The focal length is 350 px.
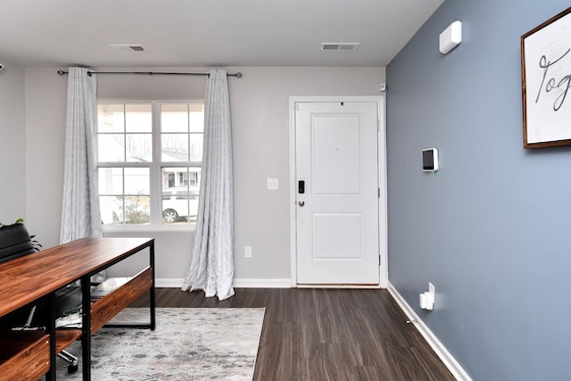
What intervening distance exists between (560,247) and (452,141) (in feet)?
3.45

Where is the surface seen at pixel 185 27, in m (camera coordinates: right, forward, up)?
(-0.82, 2.82, 1.33)

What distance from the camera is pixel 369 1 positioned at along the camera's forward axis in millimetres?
2436

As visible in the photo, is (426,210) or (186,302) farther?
(186,302)

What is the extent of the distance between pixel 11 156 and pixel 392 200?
4069mm

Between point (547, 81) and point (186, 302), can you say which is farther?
point (186, 302)

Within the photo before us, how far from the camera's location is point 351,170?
12.8ft

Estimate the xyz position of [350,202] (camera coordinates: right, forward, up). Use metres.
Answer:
(0.72, 3.91, -0.13)

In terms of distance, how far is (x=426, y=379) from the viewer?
217 cm

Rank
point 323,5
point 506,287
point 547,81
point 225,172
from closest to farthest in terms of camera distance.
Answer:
1. point 547,81
2. point 506,287
3. point 323,5
4. point 225,172

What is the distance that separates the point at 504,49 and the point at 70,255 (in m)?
2.69

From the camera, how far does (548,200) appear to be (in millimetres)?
1437

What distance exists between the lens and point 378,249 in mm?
3911

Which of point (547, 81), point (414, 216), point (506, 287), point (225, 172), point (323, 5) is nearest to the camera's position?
point (547, 81)

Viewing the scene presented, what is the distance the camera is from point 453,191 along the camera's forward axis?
228 cm

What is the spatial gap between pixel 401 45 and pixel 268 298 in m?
2.77

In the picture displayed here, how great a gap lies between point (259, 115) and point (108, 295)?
2.43 metres

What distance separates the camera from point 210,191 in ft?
12.2

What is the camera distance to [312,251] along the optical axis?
12.8 ft

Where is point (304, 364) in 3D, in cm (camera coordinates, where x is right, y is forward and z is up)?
(12, 232, -115)

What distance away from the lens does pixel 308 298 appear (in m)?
3.59

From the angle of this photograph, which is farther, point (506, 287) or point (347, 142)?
point (347, 142)

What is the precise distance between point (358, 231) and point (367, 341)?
145cm
